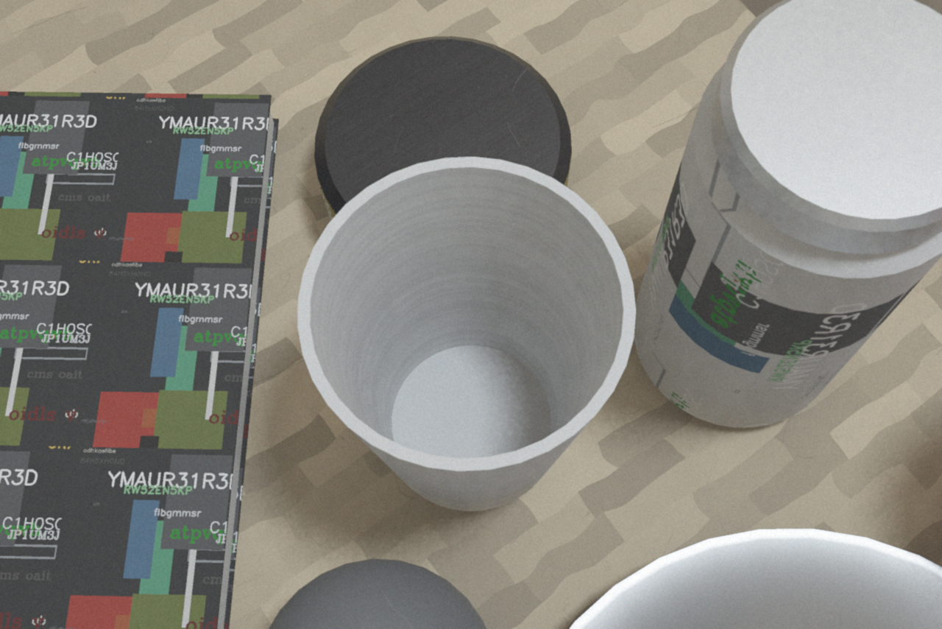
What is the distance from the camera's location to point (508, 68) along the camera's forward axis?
38.2 cm

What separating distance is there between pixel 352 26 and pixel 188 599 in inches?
8.58

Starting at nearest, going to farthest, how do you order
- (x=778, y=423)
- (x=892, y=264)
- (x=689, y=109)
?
(x=892, y=264) → (x=778, y=423) → (x=689, y=109)

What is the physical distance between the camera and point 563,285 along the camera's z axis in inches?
12.53

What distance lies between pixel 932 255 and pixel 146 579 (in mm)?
235

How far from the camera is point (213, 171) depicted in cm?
38.9

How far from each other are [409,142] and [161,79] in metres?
0.11

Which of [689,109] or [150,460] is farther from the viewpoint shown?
[689,109]

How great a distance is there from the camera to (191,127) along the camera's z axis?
1.299 ft

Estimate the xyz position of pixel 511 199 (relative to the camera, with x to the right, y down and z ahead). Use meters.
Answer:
(0.011, -0.030, 0.301)

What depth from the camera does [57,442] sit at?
1.164 ft

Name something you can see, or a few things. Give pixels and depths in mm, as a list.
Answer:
- cup (466, 324): 365 mm

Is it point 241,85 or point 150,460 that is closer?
point 150,460

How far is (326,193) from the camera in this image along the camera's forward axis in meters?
0.37

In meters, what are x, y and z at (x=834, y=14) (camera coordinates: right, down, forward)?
(0.082, -0.067, 0.255)

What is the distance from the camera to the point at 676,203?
0.29m

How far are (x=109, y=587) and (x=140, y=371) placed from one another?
0.221ft

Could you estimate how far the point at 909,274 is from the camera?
25.8 centimetres
